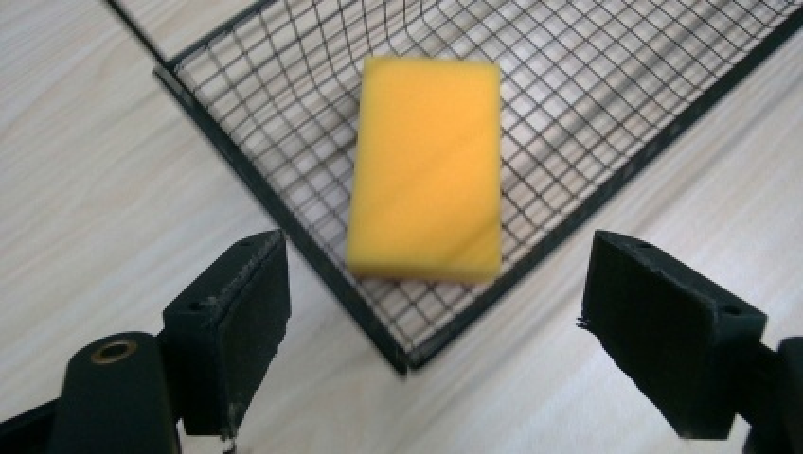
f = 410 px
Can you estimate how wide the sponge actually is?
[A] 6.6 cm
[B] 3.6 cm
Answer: [A] 6.6 cm
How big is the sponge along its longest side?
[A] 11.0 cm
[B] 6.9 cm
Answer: [A] 11.0 cm
